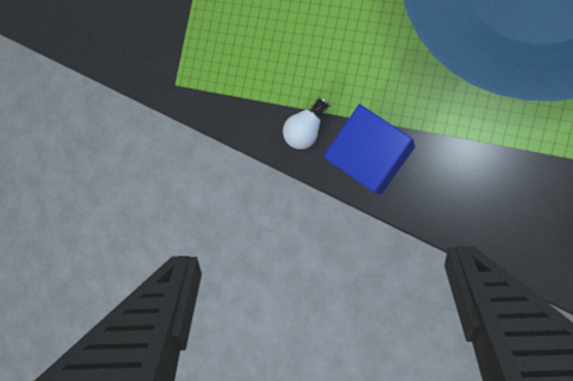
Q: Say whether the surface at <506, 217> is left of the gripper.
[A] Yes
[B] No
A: B
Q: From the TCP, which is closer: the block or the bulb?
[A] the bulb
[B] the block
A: B
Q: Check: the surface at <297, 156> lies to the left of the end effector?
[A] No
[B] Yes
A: B
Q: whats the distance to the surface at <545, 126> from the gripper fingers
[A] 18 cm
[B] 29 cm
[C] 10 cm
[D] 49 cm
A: B
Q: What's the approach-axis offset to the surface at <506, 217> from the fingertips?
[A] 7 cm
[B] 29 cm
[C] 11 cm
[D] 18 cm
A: D
